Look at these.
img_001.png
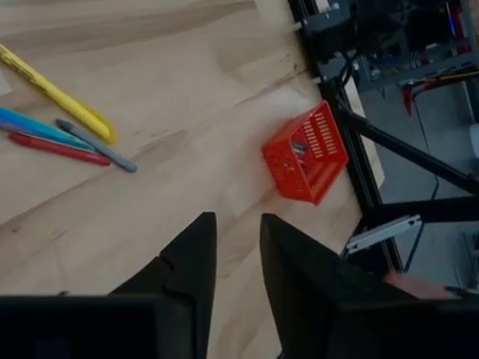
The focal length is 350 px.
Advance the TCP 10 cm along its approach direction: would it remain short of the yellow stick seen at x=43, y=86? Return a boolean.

true

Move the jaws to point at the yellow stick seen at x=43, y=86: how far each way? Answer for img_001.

left 15.4 cm / up 2.3 cm

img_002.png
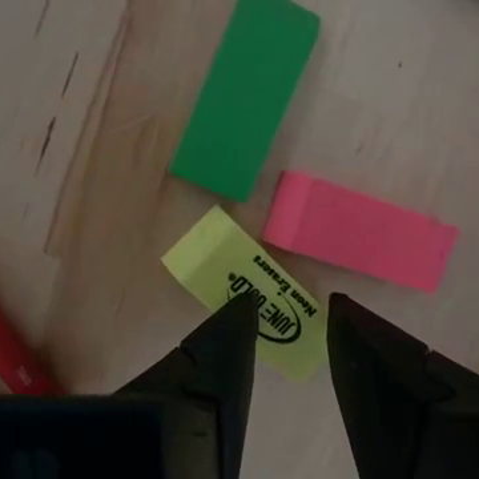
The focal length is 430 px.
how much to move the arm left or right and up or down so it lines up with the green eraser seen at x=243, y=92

left 1.3 cm / up 5.4 cm

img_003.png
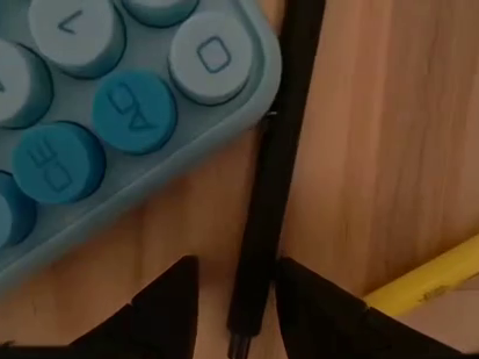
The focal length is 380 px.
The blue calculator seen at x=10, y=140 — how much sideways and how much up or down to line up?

left 4.9 cm / up 4.4 cm

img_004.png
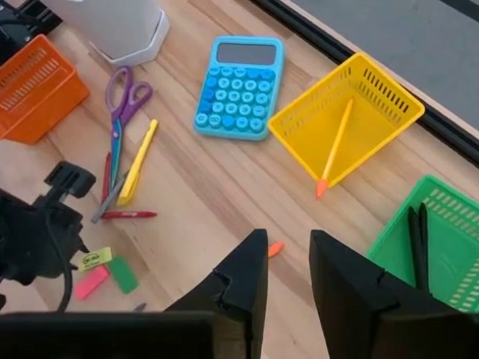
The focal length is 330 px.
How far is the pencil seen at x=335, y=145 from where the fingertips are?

31.4 cm

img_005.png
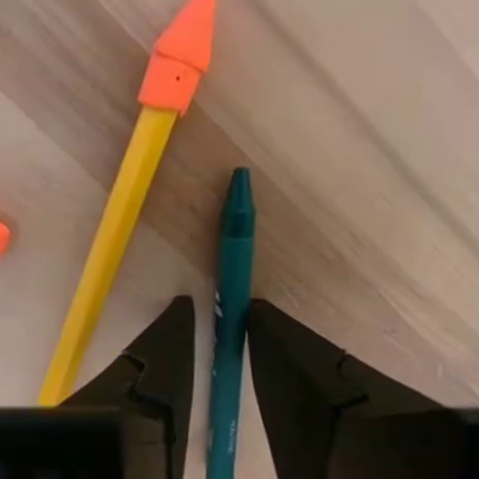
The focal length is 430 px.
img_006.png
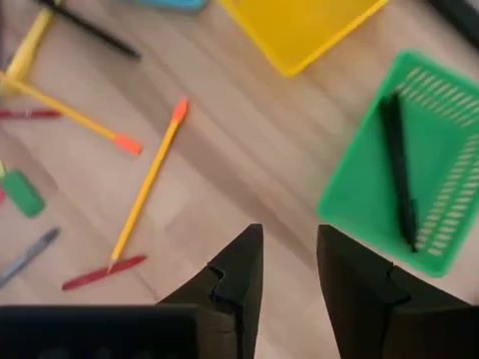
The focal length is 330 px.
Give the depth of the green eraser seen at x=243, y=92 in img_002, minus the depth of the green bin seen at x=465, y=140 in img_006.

-20.5 cm

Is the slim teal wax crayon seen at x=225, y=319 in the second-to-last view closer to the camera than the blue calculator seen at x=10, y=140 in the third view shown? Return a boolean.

false

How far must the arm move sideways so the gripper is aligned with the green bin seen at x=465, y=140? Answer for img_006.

right 18.1 cm

